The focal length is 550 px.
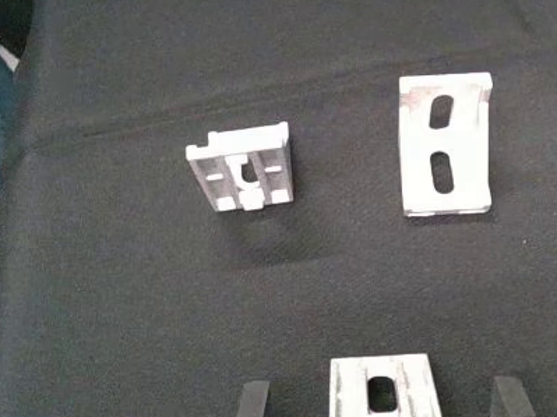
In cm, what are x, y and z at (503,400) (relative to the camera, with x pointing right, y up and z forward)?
(6.1, -5.2, 14.3)

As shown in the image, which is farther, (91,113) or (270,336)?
(91,113)

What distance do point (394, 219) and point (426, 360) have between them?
0.062 m

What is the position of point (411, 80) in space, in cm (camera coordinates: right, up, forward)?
(5.0, 4.9, 20.5)

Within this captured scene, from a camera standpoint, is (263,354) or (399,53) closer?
(263,354)

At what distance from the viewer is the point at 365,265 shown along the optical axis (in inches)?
8.48

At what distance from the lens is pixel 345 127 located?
0.250 m

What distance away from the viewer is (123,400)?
203 millimetres

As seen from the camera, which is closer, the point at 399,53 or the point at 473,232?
the point at 473,232

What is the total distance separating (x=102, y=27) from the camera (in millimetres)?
304

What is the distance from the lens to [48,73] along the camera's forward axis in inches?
11.51

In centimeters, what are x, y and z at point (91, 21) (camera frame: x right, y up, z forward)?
(-10.0, 10.1, 30.8)

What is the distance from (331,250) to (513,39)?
0.147m

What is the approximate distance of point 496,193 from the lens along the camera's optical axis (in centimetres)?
22.3

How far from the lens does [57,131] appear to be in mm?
271

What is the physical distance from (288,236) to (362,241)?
0.030 meters

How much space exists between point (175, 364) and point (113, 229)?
0.218ft

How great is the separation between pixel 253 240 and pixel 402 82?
0.087 meters

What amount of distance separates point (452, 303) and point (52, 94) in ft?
0.707

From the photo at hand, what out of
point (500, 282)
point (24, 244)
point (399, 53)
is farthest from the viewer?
point (399, 53)

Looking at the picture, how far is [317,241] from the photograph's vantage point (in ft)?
0.734

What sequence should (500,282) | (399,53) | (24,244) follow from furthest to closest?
(399,53) > (24,244) > (500,282)

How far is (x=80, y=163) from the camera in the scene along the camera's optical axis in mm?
260
